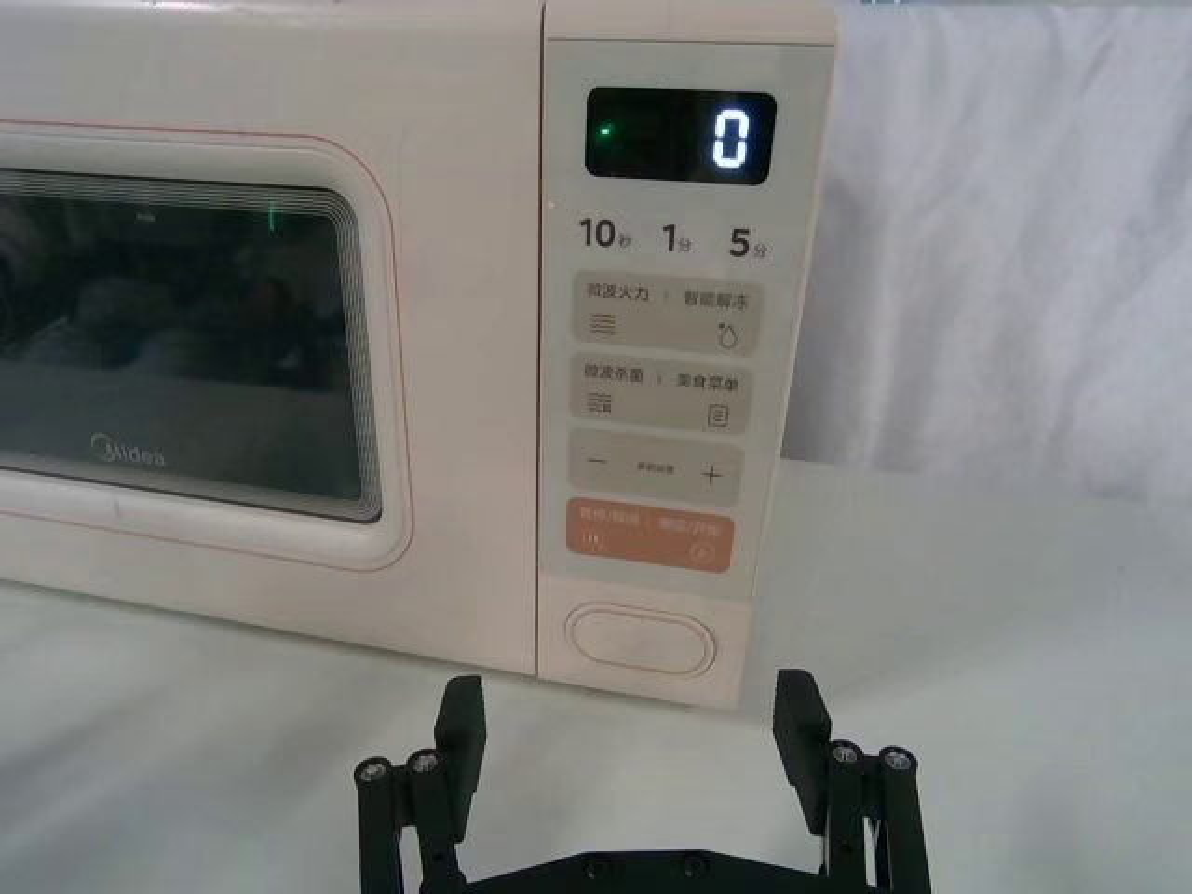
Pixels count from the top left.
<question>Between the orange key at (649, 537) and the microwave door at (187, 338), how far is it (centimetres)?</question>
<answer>Approx. 18.9 centimetres</answer>
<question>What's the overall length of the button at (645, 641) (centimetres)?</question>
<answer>Approx. 5.7 centimetres</answer>
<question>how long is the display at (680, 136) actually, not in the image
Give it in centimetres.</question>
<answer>Approx. 5.3 centimetres</answer>
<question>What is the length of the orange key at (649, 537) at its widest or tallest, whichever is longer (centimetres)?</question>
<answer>Approx. 6.0 centimetres</answer>
